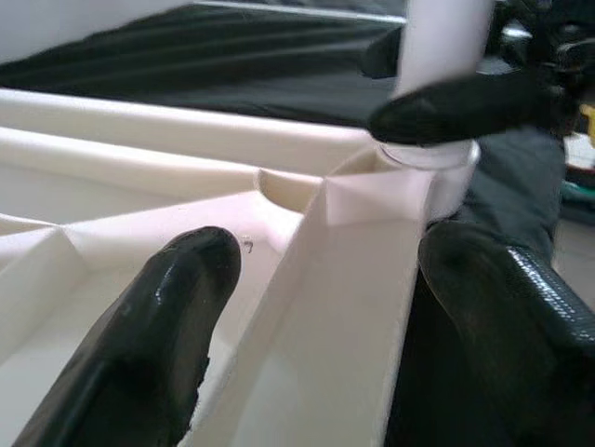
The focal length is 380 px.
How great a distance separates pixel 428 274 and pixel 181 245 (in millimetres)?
61

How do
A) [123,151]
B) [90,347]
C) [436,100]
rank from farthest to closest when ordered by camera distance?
[123,151], [436,100], [90,347]

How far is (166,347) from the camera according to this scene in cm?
6.0

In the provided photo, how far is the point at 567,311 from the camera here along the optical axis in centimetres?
6.0

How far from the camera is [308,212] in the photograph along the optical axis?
18.6 cm

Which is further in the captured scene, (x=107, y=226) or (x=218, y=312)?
(x=107, y=226)

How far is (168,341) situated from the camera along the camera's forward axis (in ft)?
0.199

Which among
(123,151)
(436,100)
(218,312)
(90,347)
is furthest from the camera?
(123,151)

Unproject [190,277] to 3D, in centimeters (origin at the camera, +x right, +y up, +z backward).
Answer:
(-2.2, -1.0, -7.2)

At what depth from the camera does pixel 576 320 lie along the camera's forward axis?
59mm

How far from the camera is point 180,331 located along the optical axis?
6.4 cm

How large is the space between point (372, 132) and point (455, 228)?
0.098 metres

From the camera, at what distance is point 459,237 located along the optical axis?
83 millimetres

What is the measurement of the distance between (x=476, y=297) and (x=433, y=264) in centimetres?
1.8

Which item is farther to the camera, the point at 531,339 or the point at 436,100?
the point at 436,100

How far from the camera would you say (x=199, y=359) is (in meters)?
0.073

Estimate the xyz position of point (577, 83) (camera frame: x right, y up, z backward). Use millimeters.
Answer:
(105, 55, -146)

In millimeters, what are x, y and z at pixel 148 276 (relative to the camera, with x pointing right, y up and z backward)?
(-28, -9, -69)

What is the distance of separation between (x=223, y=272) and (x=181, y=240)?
0.48 inches

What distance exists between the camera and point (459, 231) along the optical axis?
0.085 metres

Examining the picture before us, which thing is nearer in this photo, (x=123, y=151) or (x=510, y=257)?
(x=510, y=257)
